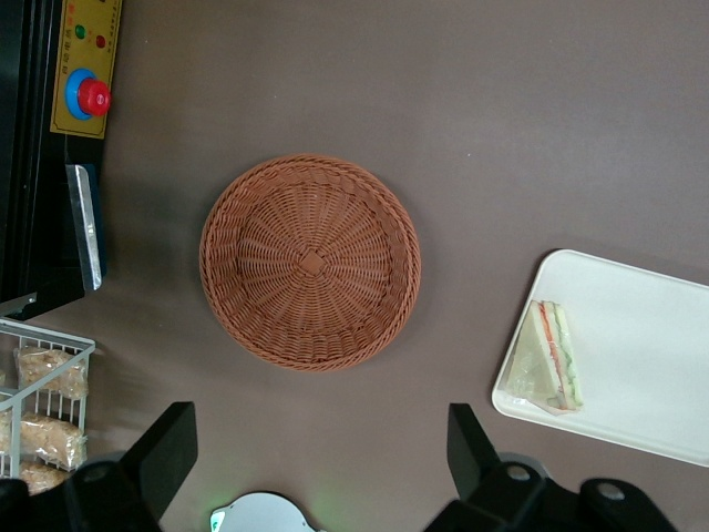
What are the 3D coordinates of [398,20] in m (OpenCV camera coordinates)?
(0.051, -0.315, 0.536)

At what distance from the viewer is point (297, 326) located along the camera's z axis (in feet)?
2.06

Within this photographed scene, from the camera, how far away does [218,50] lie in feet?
1.83

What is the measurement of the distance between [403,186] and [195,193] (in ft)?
0.96

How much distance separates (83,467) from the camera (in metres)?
0.10

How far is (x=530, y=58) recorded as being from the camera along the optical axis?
53.7cm

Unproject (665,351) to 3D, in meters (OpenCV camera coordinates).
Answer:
(0.445, 0.116, 0.617)

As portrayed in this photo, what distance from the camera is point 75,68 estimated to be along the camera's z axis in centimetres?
48.9

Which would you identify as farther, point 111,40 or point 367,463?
point 367,463

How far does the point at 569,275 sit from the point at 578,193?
11.3 cm

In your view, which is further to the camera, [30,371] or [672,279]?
[30,371]

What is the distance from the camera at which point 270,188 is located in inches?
22.75

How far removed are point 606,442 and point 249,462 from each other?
0.57 metres

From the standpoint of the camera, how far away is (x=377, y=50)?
54.6cm

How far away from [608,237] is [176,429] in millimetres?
610

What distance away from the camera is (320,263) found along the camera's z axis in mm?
602

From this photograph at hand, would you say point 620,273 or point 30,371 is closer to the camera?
point 620,273
